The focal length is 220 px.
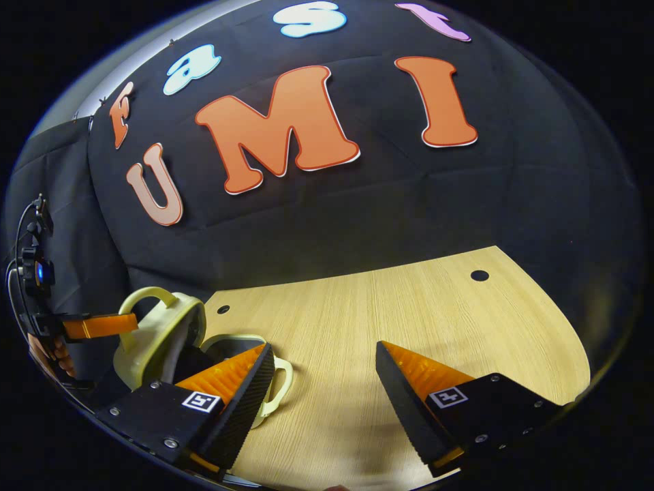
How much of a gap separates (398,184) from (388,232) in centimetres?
16.1

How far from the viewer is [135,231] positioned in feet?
2.154

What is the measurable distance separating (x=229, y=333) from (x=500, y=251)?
0.910 metres

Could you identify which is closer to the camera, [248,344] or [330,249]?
[248,344]

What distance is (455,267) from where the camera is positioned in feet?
1.872

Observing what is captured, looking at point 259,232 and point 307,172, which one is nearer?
point 307,172

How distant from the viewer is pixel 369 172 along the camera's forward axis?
0.500 m

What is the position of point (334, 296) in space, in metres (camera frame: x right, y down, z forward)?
(0.024, 0.172, 0.628)

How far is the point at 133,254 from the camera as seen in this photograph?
726 millimetres

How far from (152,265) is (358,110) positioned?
1.030 metres

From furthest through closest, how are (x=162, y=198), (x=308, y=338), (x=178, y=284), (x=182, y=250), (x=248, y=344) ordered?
(x=178, y=284), (x=182, y=250), (x=162, y=198), (x=308, y=338), (x=248, y=344)

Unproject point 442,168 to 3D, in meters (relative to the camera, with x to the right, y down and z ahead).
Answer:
(0.294, -0.222, 0.468)

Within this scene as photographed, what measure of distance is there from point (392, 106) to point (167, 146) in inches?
25.69

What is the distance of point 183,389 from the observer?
0.205 ft

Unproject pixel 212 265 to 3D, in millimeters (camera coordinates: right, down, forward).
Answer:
(-423, 82, 726)

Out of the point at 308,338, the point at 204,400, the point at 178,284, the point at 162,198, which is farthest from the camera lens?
the point at 178,284

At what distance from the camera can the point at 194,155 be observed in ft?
1.623

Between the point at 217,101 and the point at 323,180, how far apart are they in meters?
0.393

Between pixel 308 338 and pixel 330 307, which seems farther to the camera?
pixel 330 307

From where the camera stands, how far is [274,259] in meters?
0.690

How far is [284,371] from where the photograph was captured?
395 mm

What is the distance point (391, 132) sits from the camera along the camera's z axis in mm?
434

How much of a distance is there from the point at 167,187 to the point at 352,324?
734mm
